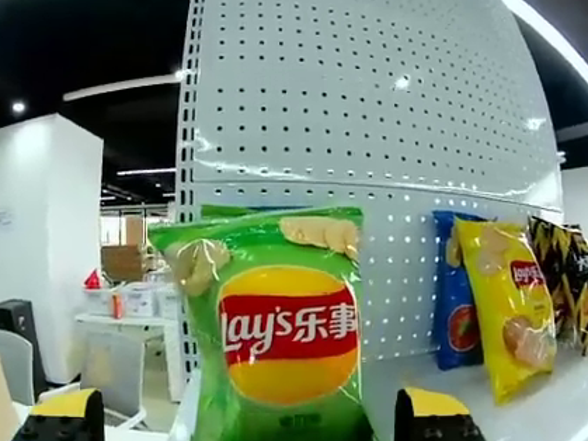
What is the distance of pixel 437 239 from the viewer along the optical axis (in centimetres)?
35.5

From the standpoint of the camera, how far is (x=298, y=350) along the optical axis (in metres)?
0.107

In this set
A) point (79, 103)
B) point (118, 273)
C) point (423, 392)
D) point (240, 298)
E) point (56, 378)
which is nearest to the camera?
point (423, 392)

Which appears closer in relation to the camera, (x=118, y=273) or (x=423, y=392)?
(x=423, y=392)

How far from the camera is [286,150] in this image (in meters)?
0.334

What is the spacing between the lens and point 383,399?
245 millimetres

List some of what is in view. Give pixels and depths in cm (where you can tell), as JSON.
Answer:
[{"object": "blue chip bag", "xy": [452, 291], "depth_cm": 30.9}, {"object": "dark striped snack bag", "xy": [569, 280]}, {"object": "white perforated back panel", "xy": [350, 80], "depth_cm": 35.0}]

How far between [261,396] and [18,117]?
317.6cm

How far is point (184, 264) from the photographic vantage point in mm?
139

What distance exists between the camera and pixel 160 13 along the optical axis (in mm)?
1606

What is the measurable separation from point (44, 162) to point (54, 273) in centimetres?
98.3

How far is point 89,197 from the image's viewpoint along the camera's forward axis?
8.263 ft

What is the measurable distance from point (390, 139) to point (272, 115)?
0.149m

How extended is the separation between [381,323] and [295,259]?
25.1 cm

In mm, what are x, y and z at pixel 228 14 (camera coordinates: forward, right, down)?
(326, -75, -284)

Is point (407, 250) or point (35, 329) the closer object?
point (407, 250)

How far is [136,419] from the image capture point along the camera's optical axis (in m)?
0.999

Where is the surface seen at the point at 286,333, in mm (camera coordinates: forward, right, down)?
(111, -2, 44)
